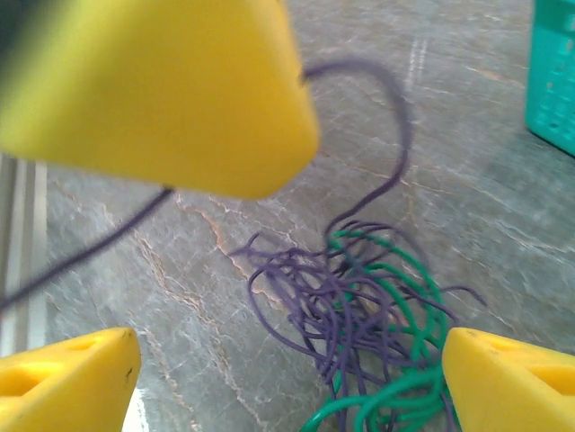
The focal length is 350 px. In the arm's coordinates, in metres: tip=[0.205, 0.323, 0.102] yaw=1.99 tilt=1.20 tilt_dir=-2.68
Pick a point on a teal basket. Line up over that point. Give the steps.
Teal basket: at (550, 116)
Where the gripper would land: (292, 345)
Error right in the picture ≈ 0.169 m
Error up in the picture ≈ 0.167 m
Picture right, in the arm's axes = (cos(yaw), sin(yaw)) = (cos(1.99), sin(1.99)) = (-0.407, 0.913)
Picture up, in the arm's axes = (-sin(yaw), cos(yaw)) = (-0.913, -0.407)
Move = error right × picture right + error up × picture up = 0.169 × (-0.407, 0.913) + 0.167 × (-0.913, -0.407) = (-0.221, 0.086) m
Target = tip + move = (0.205, 0.323) + (-0.221, 0.086) = (-0.016, 0.409) m
Distance to move = √((-0.221)² + 0.086²) = 0.237 m
Lined up before moving (within 0.02 m)? 0.237 ≥ 0.02, so no
